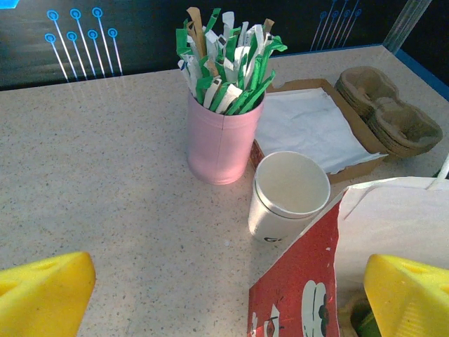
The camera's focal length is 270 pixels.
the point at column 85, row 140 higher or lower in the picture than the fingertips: higher
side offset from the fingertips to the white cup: 8.5 cm to the right
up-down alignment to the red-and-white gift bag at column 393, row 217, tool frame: 4.6 cm down
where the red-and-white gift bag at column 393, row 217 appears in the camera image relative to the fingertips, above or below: above
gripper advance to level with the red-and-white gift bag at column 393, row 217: 9.0 cm
